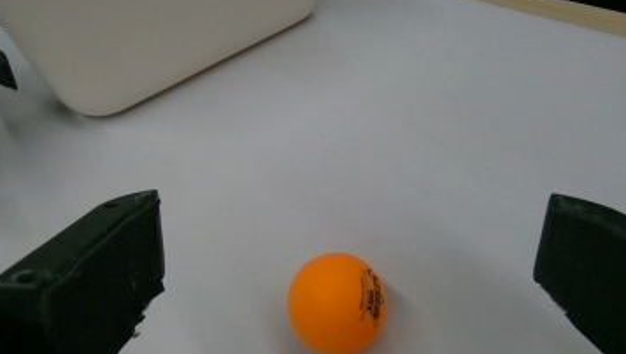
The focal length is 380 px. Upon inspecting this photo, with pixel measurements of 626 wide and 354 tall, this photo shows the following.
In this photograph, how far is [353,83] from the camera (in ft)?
0.959

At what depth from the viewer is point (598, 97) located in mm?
252

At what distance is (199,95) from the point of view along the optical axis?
30.1 cm

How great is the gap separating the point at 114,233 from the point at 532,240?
0.620 ft

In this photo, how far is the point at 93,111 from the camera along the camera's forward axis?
277mm

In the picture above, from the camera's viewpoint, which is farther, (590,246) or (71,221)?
(71,221)

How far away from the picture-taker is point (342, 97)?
0.281 metres

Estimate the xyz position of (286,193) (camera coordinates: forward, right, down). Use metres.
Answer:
(0.223, -0.015, 0.010)

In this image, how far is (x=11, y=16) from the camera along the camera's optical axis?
22.0 cm

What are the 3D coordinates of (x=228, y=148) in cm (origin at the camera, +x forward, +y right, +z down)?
(25.5, -5.6, -1.9)

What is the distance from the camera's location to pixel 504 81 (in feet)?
0.900

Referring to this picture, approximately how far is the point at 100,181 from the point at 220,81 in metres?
0.122

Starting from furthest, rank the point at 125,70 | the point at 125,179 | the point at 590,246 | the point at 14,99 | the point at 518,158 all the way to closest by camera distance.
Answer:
the point at 14,99
the point at 125,70
the point at 125,179
the point at 518,158
the point at 590,246

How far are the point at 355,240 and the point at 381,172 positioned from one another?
0.050m

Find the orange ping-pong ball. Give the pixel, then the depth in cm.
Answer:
[337,305], 13.9 cm

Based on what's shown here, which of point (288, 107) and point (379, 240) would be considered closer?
point (379, 240)

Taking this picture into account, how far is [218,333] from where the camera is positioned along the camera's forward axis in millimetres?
171

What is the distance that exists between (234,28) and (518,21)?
0.806 ft
